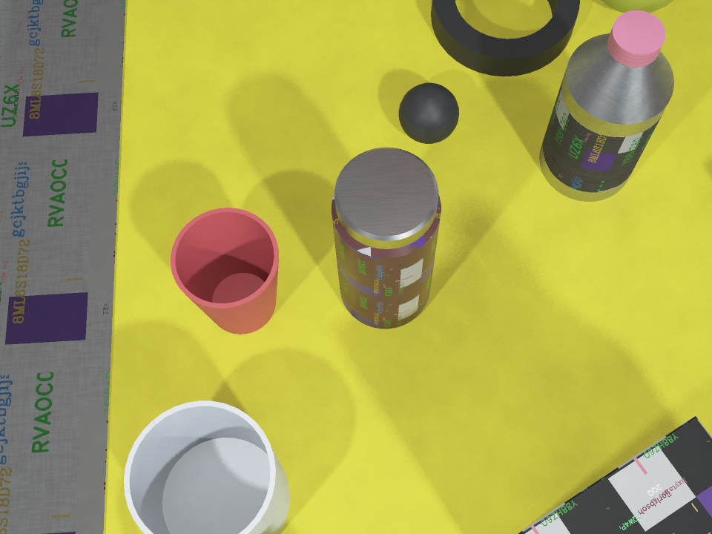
the depth at the bottle located at (607, 108) (cm)? Digits only. 57.4
Which is further off, the ball located at (429, 113) or the jar located at (386, 235)? ball
what depth is the surface at (84, 324) at
In cm, please. Digits only. 129.2
